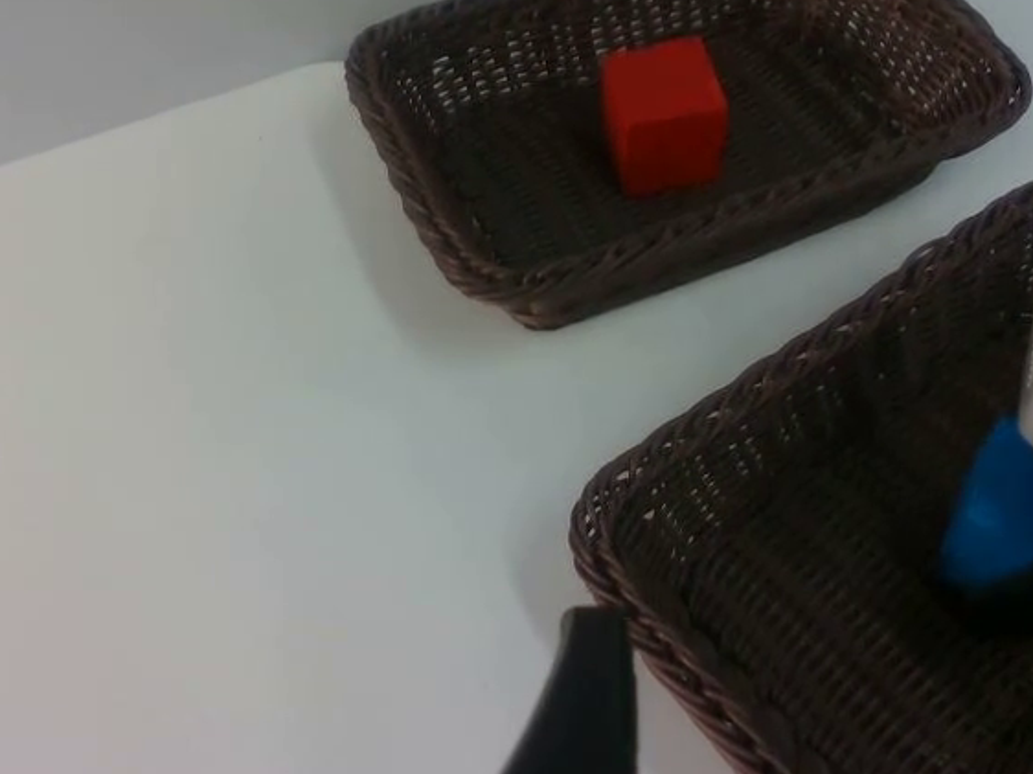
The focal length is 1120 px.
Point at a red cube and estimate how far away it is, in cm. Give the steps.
Location: (664, 105)
Endpoints: (652, 46), (682, 186)
Size in the image = √((682 − 652)² + (186 − 46)²) = 143 px
Real size ≈ 6.9 cm
Distance = focal length × real size ÷ size in the image = 1120 × 6.9 ÷ 143 = 54.0 cm
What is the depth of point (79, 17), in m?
0.575
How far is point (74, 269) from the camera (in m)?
0.579
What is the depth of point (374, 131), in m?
0.523
